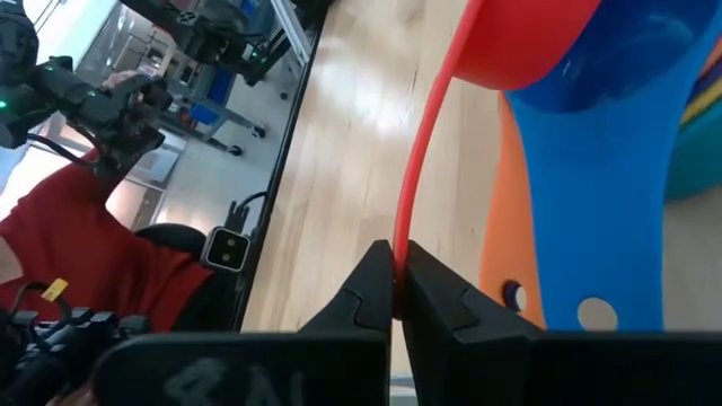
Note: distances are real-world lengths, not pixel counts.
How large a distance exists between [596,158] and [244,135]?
300.1 cm

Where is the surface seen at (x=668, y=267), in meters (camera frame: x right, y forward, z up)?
(0.114, 0.135, -0.024)

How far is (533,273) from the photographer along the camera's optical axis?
117 mm

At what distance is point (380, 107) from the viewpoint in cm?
34.9

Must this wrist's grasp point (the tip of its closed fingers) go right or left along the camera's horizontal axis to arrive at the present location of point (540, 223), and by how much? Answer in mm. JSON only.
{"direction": "right", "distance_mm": 45}

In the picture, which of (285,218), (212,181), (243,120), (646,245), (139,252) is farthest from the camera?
(212,181)

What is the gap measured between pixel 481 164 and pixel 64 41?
4.560 m

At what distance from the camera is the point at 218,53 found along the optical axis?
29.40 inches

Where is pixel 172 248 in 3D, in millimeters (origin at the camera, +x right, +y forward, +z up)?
(-405, 783, -98)

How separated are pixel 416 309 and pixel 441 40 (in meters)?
0.287

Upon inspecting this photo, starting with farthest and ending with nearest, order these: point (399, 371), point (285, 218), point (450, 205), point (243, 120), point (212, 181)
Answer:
point (212, 181) > point (243, 120) > point (285, 218) > point (450, 205) > point (399, 371)

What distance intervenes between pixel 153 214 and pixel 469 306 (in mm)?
3947

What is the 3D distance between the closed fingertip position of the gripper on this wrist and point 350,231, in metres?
0.201

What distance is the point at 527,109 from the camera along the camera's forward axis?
0.129m

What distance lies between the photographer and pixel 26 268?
1.986ft

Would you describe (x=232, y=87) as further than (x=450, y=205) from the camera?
Yes

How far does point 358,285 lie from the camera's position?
0.076 metres

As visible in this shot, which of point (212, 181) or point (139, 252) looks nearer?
point (139, 252)

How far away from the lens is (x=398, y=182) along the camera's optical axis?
0.283 metres

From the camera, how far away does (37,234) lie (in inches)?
24.85

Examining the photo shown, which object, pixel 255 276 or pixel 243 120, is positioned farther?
pixel 243 120

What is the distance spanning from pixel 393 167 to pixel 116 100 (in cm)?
39.3

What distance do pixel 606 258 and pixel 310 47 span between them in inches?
22.46

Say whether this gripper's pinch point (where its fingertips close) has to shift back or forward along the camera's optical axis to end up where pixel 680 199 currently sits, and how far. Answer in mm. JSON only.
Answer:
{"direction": "forward", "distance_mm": 31}

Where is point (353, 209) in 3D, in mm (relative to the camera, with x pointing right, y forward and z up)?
(-7, 317, -5)

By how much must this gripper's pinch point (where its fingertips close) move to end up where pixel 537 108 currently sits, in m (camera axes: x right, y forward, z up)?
(0.050, 0.016, 0.051)

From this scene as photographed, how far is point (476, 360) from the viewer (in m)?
0.053
